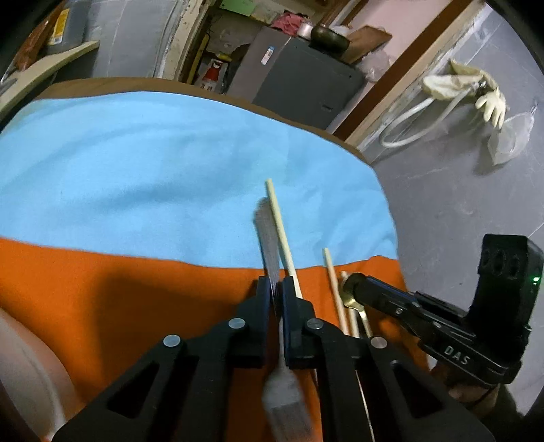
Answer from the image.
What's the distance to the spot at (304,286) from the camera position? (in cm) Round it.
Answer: Roughly 14cm.
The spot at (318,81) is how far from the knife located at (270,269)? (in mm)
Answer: Roughly 1005mm.
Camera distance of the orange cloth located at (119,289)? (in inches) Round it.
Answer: Roughly 3in.
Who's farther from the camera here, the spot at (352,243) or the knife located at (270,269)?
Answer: The spot at (352,243).
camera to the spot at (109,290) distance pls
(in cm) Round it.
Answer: Roughly 8cm.
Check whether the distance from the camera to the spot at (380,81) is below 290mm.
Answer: No.
